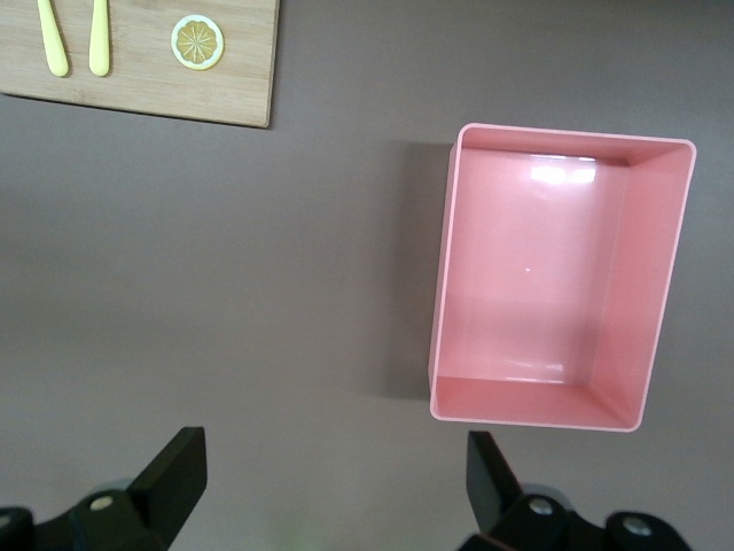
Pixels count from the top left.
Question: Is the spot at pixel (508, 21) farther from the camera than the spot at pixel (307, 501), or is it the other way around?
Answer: the spot at pixel (307, 501)

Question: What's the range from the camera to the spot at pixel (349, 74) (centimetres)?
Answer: around 52.2 centimeters

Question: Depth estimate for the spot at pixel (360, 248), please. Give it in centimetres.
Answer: around 56.2 centimeters

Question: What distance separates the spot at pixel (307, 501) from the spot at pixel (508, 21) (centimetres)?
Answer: around 67.6 centimeters

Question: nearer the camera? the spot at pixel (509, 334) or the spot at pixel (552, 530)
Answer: the spot at pixel (552, 530)

